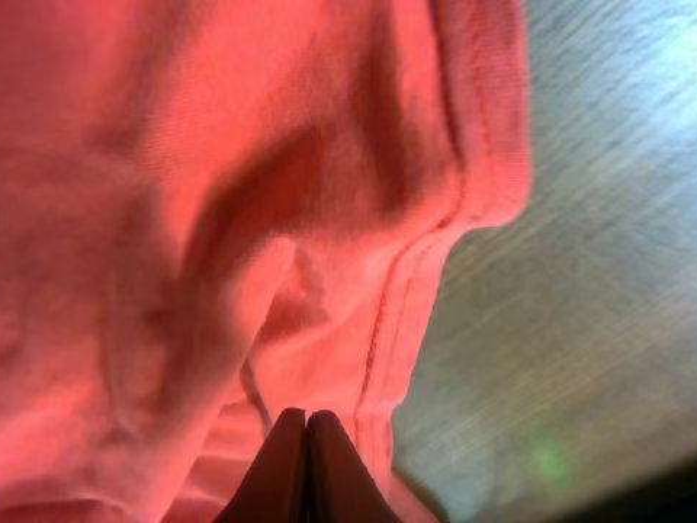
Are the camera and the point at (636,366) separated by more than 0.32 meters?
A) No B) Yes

A) No

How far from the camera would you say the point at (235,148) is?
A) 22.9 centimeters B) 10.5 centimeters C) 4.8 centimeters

B) 10.5 centimeters

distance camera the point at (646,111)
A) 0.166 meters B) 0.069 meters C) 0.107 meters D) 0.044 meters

C) 0.107 meters

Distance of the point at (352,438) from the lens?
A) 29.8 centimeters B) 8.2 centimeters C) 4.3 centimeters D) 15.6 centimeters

D) 15.6 centimeters

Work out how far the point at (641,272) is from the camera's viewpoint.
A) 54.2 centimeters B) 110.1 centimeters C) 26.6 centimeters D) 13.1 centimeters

D) 13.1 centimeters

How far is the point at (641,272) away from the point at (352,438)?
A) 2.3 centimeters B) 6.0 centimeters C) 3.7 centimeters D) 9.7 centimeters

D) 9.7 centimeters

